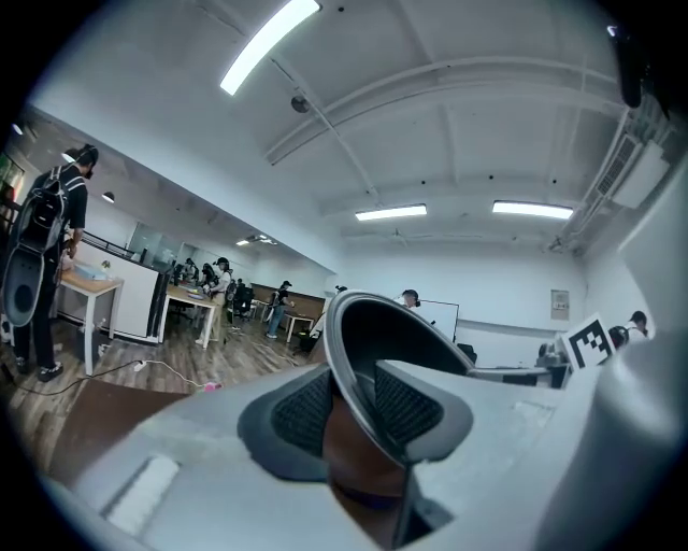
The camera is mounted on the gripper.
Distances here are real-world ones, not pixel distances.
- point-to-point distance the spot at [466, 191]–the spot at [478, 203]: 0.41m
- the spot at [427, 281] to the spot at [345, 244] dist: 2.33m
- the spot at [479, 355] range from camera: 2.32m
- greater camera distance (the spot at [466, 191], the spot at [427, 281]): The spot at [427, 281]
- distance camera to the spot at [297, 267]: 5.19m
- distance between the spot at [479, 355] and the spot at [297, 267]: 5.31m
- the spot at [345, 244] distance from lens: 4.39m
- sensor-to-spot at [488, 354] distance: 2.25m
